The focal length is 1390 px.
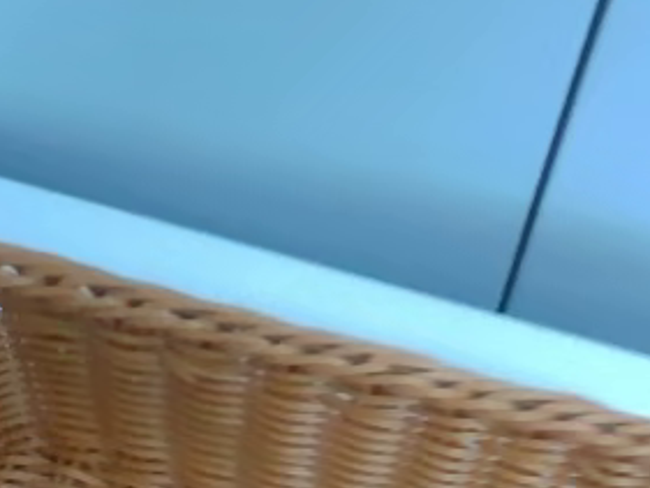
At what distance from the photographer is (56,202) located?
52.0cm

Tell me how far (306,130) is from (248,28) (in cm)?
5.3

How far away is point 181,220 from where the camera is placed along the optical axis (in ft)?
1.826

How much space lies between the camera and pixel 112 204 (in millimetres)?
558

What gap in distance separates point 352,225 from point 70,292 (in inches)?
5.75

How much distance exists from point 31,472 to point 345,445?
0.373 feet

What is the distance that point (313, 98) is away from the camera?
18.17 inches

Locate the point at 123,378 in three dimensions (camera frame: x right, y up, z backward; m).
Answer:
(-0.062, -0.042, -0.429)

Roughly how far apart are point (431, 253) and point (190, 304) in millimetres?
148

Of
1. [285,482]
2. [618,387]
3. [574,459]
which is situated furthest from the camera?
[618,387]

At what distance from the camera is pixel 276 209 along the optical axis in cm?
52.9

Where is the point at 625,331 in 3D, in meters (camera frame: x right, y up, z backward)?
(0.116, -0.034, -0.544)

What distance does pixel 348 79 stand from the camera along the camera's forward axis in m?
0.448

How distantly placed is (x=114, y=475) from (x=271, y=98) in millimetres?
137

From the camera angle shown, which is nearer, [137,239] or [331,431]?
[331,431]

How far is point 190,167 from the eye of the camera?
0.519 m

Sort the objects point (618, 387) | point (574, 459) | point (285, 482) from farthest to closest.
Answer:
1. point (618, 387)
2. point (285, 482)
3. point (574, 459)

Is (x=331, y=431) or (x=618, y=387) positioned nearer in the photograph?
(x=331, y=431)

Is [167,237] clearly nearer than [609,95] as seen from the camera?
No

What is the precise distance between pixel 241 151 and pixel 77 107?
0.062 meters

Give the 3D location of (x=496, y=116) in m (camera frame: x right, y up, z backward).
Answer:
(0.054, 0.040, -0.446)

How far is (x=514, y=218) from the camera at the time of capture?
0.496 metres

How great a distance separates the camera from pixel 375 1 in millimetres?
411
